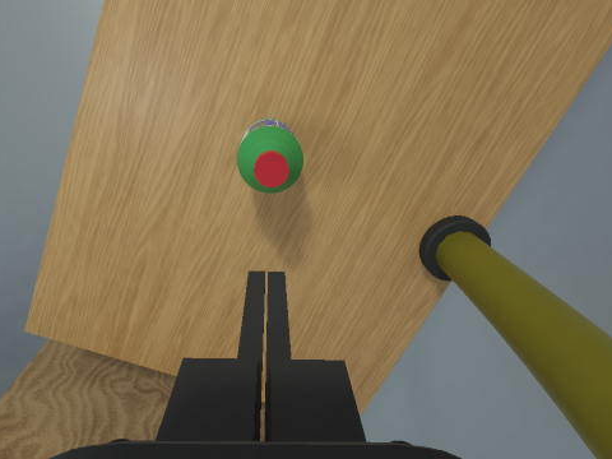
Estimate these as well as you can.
lateral/vertical alignment correction for the bottle
(in cm) 0.0 right; 0.5 up
What direction, left or right, puts the gripper in line with point [86, 246]? left
How big is the gap between the gripper tips and point [603, 375] (cm)? Digits only. 23.1
How far is point [488, 156] from the end effector fingertips (cm)? Digits only. 44.6
what is distance of the bottle to the camera
(in cm) Digits only. 31.5
